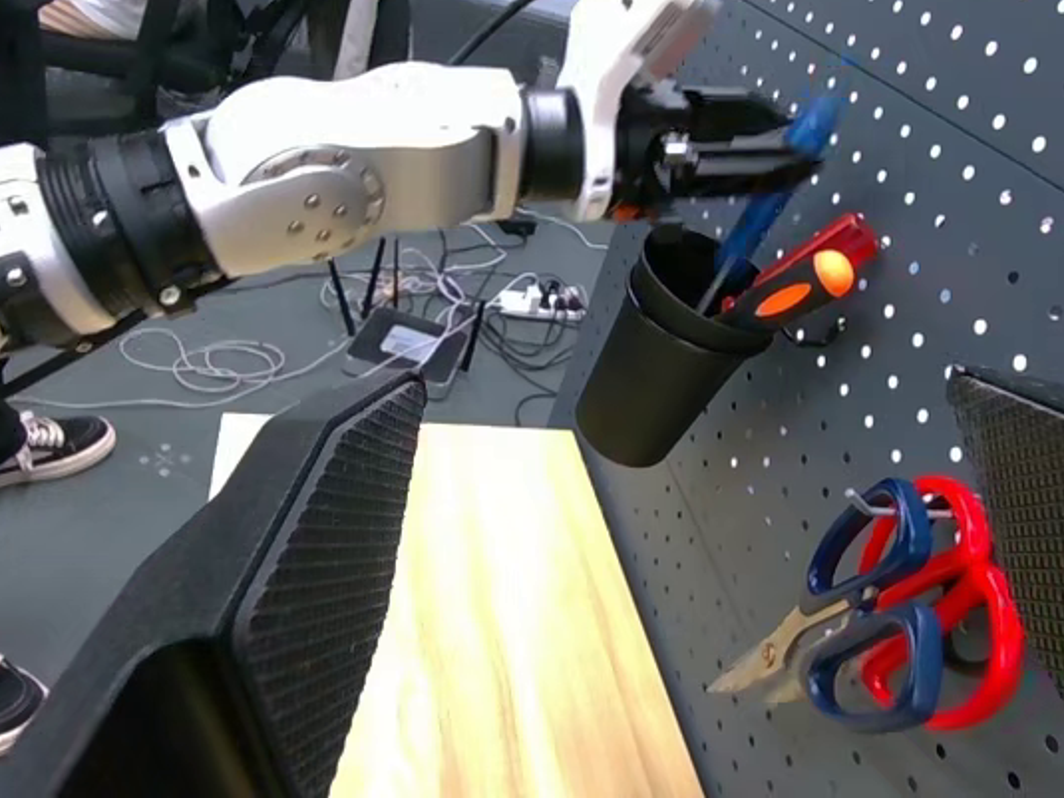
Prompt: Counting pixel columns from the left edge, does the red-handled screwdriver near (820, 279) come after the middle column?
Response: Yes.

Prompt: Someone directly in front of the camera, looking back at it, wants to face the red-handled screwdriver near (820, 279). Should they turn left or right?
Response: Left.

